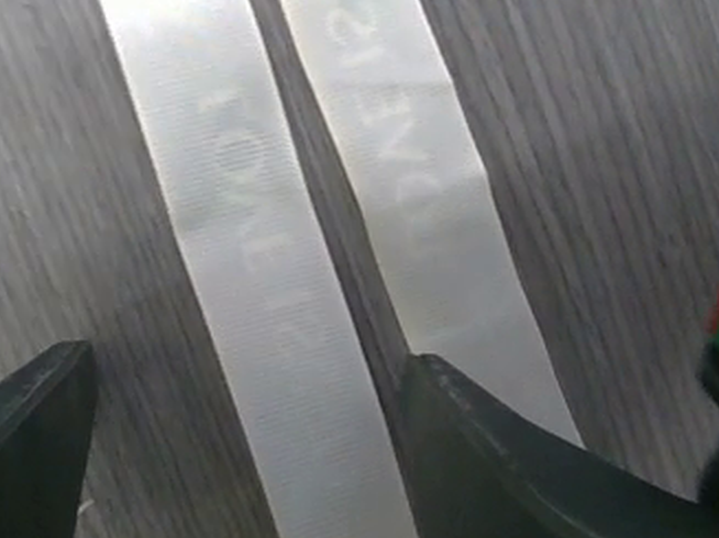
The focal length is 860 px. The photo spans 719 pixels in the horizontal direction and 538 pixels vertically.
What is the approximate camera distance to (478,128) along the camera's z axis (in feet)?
0.547

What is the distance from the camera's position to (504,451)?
3.91 inches

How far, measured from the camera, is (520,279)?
170 mm

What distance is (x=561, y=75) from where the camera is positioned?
0.561 ft

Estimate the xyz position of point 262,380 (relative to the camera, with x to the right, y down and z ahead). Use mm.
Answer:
(-18, 21, 158)

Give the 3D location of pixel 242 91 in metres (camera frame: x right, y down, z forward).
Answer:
(-0.021, -0.032, 0.154)

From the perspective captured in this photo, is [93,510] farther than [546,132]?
No

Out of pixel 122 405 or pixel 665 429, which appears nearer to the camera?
pixel 122 405

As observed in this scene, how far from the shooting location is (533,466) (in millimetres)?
95

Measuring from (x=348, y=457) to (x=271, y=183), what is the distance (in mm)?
53

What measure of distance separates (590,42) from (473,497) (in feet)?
0.340

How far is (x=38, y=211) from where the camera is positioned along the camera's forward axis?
14.5cm

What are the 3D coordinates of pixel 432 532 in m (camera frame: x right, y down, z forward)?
(0.010, 0.038, 0.126)

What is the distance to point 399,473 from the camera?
0.166 metres

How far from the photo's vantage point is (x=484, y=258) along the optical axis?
0.168 metres

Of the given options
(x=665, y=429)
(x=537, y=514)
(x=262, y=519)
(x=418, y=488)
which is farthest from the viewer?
(x=665, y=429)

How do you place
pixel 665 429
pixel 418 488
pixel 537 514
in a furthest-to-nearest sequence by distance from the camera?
pixel 665 429, pixel 418 488, pixel 537 514

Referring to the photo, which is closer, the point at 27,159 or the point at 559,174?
the point at 27,159

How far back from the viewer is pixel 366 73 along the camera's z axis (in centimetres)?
16.0

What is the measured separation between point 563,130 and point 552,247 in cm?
2.3

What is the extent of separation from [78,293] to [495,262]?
0.258 feet

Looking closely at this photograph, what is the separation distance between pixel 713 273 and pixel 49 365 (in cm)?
13.1

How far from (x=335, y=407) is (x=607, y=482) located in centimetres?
7.7
